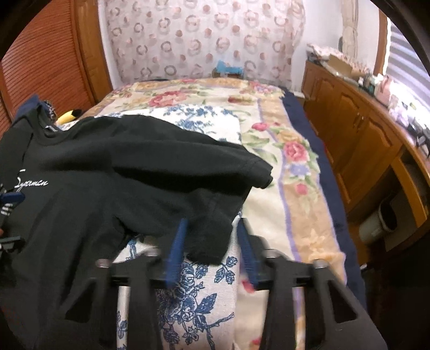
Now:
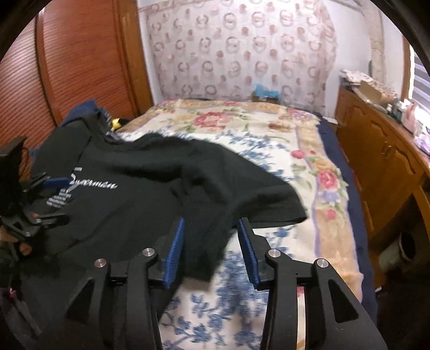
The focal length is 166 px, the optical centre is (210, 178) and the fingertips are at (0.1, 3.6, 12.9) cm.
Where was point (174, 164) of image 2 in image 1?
[102, 150]
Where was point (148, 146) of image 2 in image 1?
[79, 133]
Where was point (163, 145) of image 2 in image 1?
[94, 129]
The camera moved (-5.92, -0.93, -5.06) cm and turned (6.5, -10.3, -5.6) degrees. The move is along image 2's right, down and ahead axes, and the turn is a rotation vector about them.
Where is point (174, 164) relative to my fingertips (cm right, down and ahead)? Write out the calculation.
Same point in image 1: (102, 150)
Lens distortion: too large to triangulate
Estimated depth ≈ 24.6 cm
Right of the camera ≈ -5.5 cm
Down from the camera ≈ -2.1 cm
Offset = (right, down, depth) − fingertips = (-5.5, -2.1, 24.6) − (0.1, 3.6, 12.9) = (-5.6, -5.7, 11.7) cm
Between the fingers? no
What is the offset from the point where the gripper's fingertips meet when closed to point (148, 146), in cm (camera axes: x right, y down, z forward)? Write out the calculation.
Same point in image 1: (79, 133)
Lens distortion: too large to triangulate
Estimated depth ≈ 32.3 cm
Right of the camera ≈ -13.0 cm
Down from the camera ≈ -6.6 cm
Offset = (right, down, depth) − fingertips = (-13.0, -6.6, 32.3) − (0.1, 3.6, 12.9) = (-13.1, -10.2, 19.4) cm
Between the fingers? no
